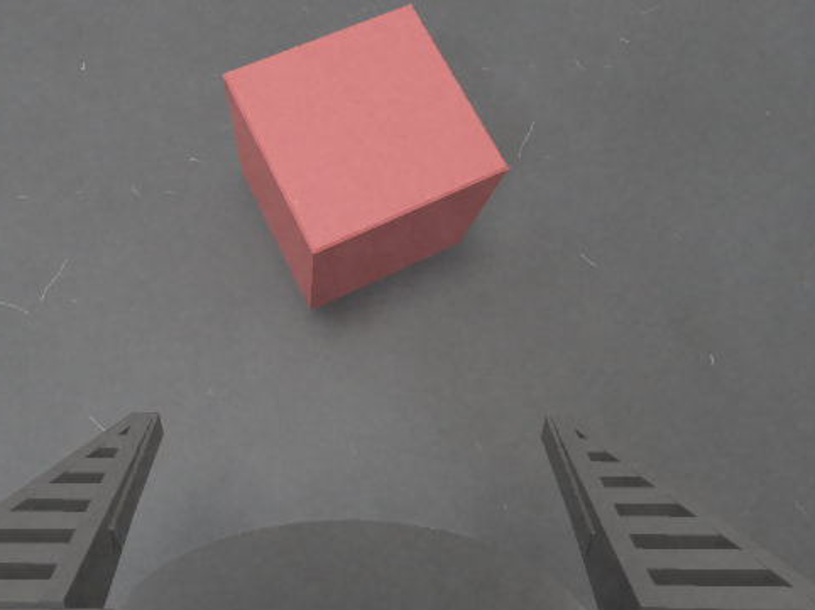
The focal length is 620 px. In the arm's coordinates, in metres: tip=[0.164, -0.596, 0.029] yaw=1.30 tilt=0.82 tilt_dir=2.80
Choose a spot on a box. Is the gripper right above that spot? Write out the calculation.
Box: pixel (361, 152)
Going straight down, the gripper lands at: (331, 444)
Gap right in the image ≈ 0.005 m
Gap up in the image ≈ 0.079 m
Image right, in the arm's axes = (cos(yaw), sin(yaw)) = (cos(1.30), sin(1.30)) = (0.267, 0.964)
Image up, in the arm's axes = (-sin(yaw), cos(yaw)) = (-0.964, 0.267)
Move = gap right × image right + gap up × image up = 0.005 × (0.267, 0.964) + 0.079 × (-0.964, 0.267) = (-0.075, 0.026) m
Target = tip + move = (0.164, -0.596) + (-0.075, 0.026) = (0.089, -0.570) m
Length of the move = √((-0.075)² + 0.026²) = 0.079 m
Lined up (within 0.02 m)? 0.079 ≥ 0.02, so no
